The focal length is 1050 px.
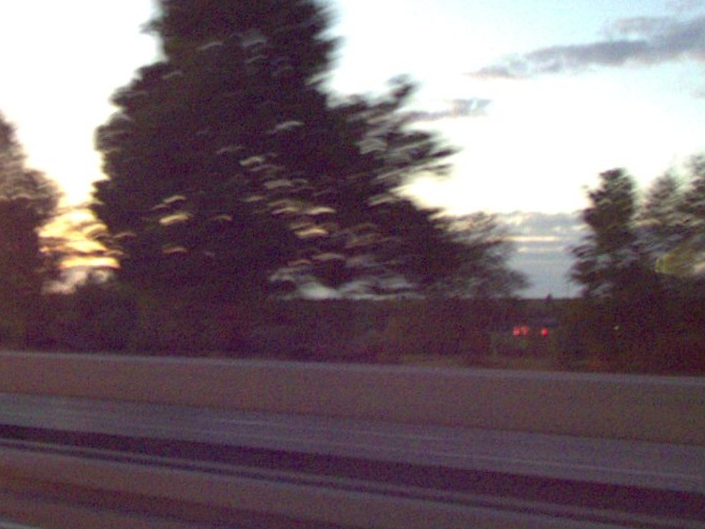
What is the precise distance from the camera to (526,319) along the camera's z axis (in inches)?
2992

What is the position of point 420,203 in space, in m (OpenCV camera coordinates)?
(1.61, -1.47, 27.20)

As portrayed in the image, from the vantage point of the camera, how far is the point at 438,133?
28.4m

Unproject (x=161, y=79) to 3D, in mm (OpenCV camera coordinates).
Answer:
(-5359, -5095, 29365)

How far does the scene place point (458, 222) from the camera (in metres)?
27.8

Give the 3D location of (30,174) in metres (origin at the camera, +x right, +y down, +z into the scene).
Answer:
(-8.92, -2.46, 28.32)

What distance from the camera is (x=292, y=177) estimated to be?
2590cm

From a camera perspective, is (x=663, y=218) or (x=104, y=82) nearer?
(x=104, y=82)

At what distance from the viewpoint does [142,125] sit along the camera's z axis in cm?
2640

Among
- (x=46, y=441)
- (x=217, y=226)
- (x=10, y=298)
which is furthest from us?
(x=10, y=298)

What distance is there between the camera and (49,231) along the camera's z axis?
27.9 meters

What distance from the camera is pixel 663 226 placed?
73012 millimetres

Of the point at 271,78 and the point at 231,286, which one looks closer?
the point at 231,286

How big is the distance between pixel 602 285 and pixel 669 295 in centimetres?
735

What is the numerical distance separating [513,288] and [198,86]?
5436 cm

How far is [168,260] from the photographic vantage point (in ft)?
79.9

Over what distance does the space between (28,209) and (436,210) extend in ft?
35.6

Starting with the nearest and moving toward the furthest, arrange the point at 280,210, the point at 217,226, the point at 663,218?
the point at 217,226 < the point at 280,210 < the point at 663,218

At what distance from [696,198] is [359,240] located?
48219 millimetres

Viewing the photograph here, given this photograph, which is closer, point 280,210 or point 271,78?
point 280,210

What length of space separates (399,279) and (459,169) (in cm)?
375

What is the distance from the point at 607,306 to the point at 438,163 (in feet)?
155

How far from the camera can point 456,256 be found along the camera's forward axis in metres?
27.6
